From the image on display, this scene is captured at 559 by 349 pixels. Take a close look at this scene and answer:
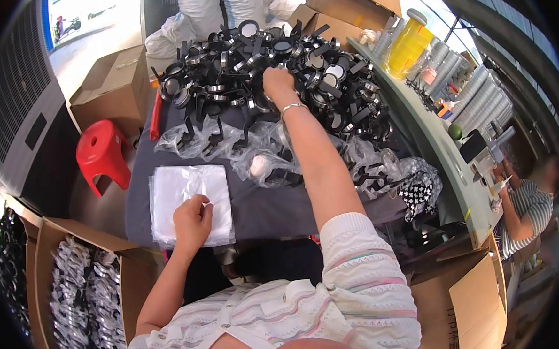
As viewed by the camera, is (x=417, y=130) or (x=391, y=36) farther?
(x=391, y=36)

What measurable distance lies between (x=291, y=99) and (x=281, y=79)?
7.4 centimetres

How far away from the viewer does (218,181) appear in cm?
44.8

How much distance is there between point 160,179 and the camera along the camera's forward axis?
397 millimetres

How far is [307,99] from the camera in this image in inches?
22.34

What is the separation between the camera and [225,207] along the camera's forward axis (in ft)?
1.377

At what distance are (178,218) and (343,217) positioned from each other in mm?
301

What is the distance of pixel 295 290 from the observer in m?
0.228

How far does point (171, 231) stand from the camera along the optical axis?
1.189 ft

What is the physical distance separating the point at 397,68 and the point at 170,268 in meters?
1.021

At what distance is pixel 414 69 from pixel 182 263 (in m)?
1.058

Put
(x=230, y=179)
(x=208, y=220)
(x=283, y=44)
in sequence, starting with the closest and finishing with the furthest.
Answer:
(x=208, y=220)
(x=230, y=179)
(x=283, y=44)

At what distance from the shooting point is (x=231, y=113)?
0.594m

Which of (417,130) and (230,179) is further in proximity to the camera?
(417,130)

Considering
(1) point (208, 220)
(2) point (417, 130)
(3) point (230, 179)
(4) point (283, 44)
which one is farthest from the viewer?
(2) point (417, 130)

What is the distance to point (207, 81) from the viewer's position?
1.700ft

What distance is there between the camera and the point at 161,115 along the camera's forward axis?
51.2 centimetres

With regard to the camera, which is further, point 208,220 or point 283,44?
point 283,44

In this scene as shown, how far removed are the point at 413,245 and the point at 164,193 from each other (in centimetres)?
116.7

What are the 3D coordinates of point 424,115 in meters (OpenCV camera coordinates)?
(0.551, -0.218, 0.573)

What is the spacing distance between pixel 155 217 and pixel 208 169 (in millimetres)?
172

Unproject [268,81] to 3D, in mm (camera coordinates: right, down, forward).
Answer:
(-26, -220, 429)

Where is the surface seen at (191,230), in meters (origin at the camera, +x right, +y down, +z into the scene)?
(-0.162, 0.105, 0.327)
